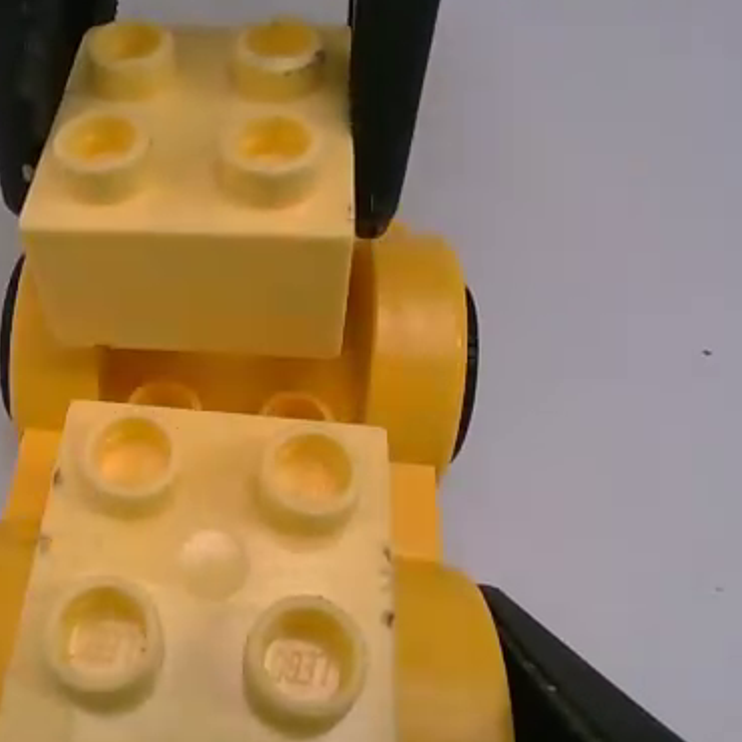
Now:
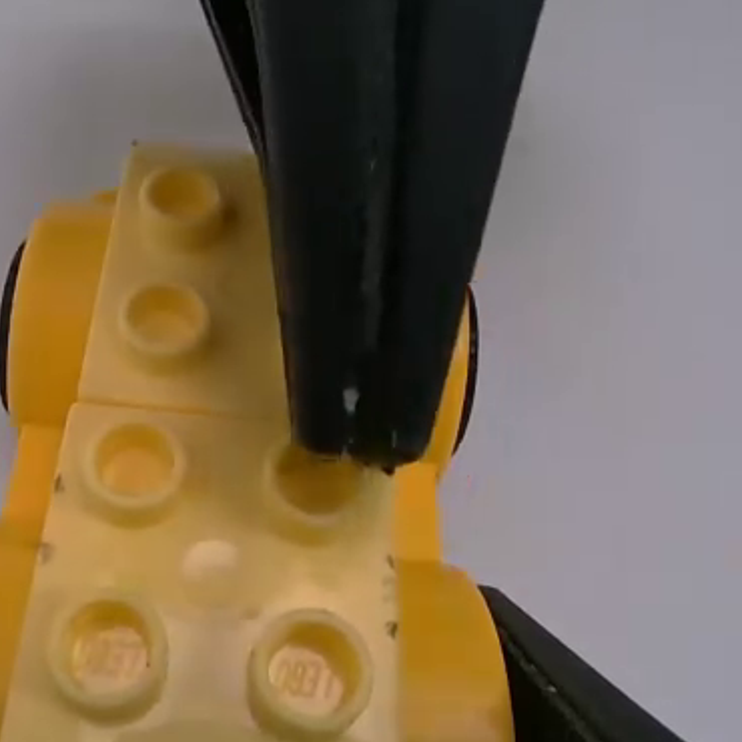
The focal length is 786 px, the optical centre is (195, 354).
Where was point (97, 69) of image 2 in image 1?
hidden
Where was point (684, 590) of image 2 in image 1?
[570, 424]
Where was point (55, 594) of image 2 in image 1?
moved
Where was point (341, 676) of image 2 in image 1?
moved
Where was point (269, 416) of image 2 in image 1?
moved
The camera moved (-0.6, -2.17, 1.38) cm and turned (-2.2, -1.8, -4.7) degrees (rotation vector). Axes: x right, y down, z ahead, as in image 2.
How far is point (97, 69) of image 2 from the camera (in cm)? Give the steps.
In image 1: hidden, so can't triangulate
Estimated depth ≈ 16.2 cm
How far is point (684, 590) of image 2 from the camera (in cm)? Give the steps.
In image 1: (570, 424)
Lens distortion: small
With the camera's turn undone = (570, 424) rotated by (2.2, 1.8, 4.7) degrees = (594, 426)
Parallax in y = 426 − 590 = -164 px
Pixels from centre = 426 − 354 = 72 px
Depth = (focal length × move down − pixels from centre × move ahead) ÷ parallax = (786 × (-2.17) − 72 × 1.38) ÷ (-164) = (-1705.62 − 99.36) ÷ (-164) = -1804.98 ÷ (-164) = 11.0 cm
